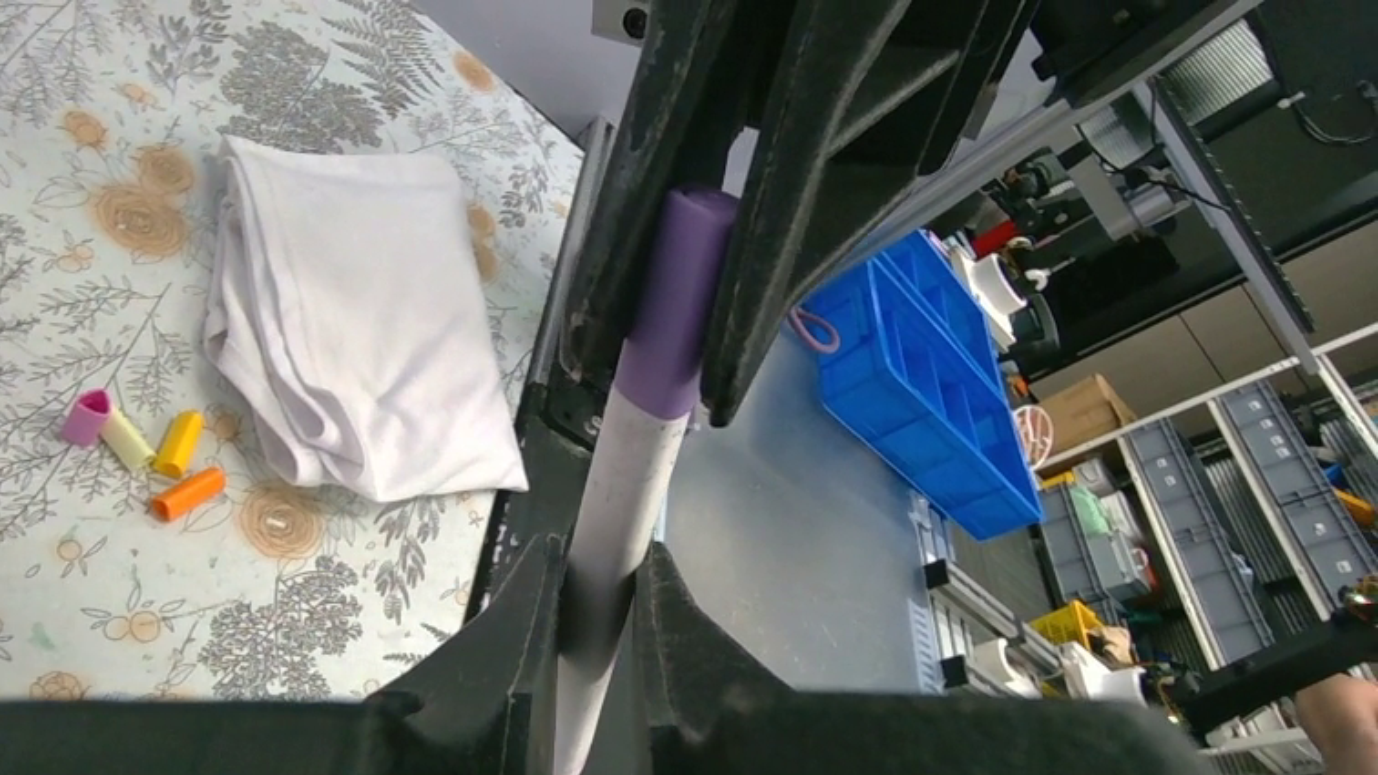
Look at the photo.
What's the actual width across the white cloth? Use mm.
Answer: About 164 millimetres.
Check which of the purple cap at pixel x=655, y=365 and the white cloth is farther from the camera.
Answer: The white cloth.
